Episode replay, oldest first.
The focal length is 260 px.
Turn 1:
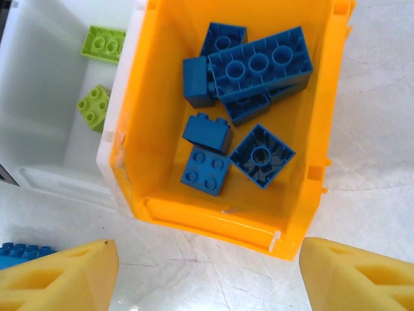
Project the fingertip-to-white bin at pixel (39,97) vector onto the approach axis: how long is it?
146 millimeters
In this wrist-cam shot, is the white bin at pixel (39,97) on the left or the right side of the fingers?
left
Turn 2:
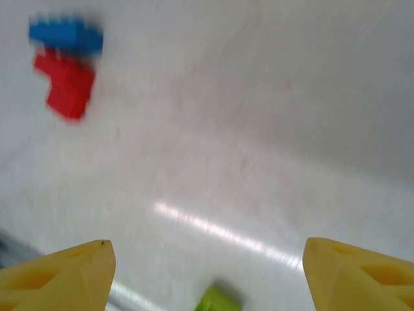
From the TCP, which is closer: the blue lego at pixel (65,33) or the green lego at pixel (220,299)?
the green lego
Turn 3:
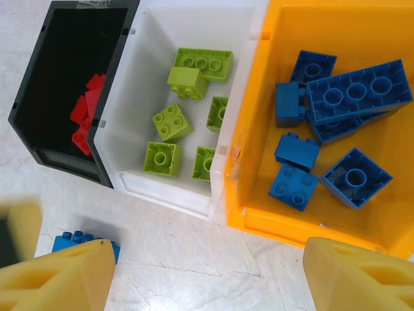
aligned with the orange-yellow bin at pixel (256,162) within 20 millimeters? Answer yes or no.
no
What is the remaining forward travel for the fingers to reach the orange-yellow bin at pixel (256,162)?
127 millimeters
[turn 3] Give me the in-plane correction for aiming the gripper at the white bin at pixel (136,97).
left: 68 millimeters, up: 15 millimeters
